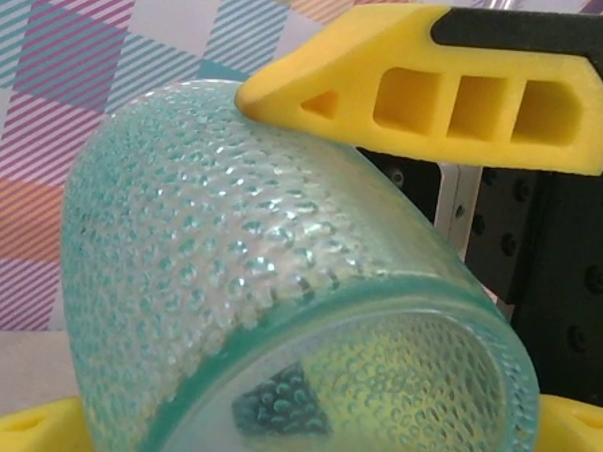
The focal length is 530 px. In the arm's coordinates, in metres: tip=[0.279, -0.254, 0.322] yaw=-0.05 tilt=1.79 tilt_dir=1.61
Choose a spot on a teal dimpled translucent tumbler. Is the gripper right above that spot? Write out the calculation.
Teal dimpled translucent tumbler: pixel (399, 381)
Spot straight below the gripper: (308, 427)
Gap right in the image ≈ 0.010 m
Gap up in the image ≈ -0.003 m
Image right, in the arm's axes = (cos(yaw), sin(yaw)) = (cos(-0.05), sin(-0.05)) = (0.999, -0.050)
Image up, in the arm's axes = (-sin(yaw), cos(yaw)) = (0.050, 0.999)
Move = gap right * image right + gap up * image up = 0.010 * (0.999, -0.050) + (-0.003) * (0.050, 0.999) = (0.010, -0.003) m
Goal = tip + move = (0.279, -0.254) + (0.010, -0.003) = (0.289, -0.257) m
Distance to move = sqrt(0.010^2 + (-0.003)^2) = 0.010 m
Lined up (within 0.02 m)? 0.010 < 0.02, so yes
